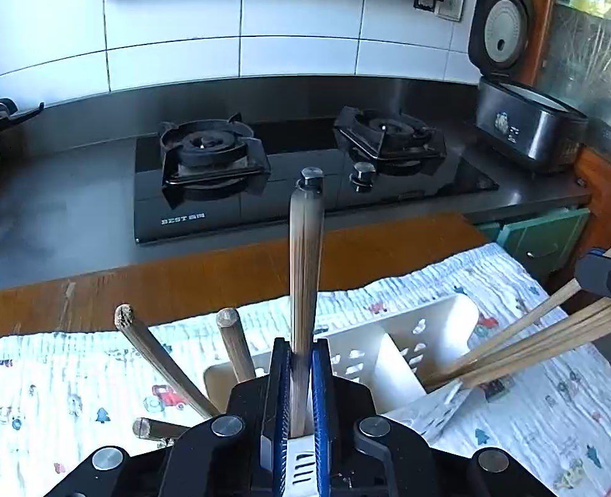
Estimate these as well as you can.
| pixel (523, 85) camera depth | 97 cm. |
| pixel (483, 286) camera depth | 50 cm. |
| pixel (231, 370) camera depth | 22 cm. |
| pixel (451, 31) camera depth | 101 cm. |
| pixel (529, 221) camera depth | 77 cm. |
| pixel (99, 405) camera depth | 32 cm. |
